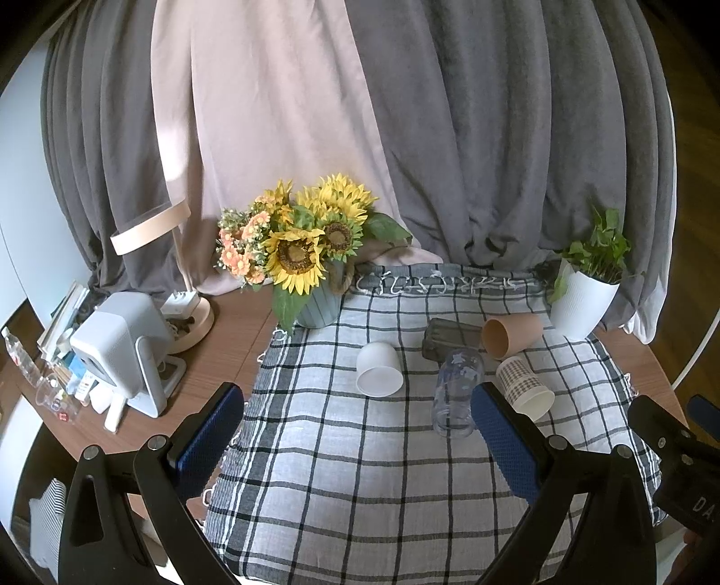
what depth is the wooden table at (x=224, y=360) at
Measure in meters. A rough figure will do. roughly 0.49 meters
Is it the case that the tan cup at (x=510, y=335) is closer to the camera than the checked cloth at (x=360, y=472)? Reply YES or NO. NO
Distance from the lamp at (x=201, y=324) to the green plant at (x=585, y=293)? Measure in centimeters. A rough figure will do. roughly 77 centimeters
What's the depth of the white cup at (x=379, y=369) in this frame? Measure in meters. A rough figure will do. roughly 0.37 meters
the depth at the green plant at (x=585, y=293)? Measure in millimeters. roughly 378 millimeters
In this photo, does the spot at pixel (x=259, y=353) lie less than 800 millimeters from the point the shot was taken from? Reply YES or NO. YES
